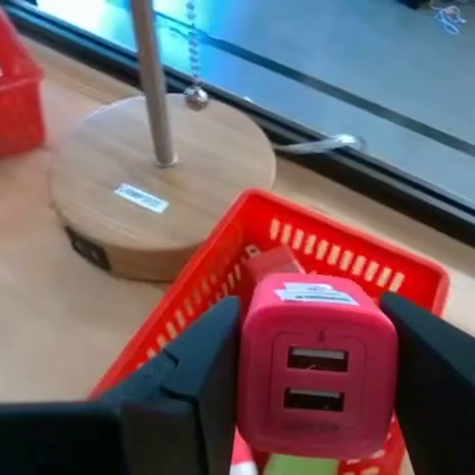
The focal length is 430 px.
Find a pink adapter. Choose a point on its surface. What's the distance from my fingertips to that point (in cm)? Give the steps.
Where the fingertips would meet: at (318, 310), depth ~ 10.9 cm
Pink adapter: at (318, 335), depth ~ 8.2 cm
Forward = object depth - fingertip depth = 8.2 - 10.9 = -2.7 cm
Right of the fingertips ~ -0.2 cm
Down from the fingertips ~ 0.0 cm
Total distance = sqrt(forward**2 + right**2 + down**2) = sqrt((-2.7)**2 + (-0.2)**2 + 0.0**2) = 2.7 cm
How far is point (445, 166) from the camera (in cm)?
173.4
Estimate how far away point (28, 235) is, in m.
0.265
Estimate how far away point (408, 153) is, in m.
1.763
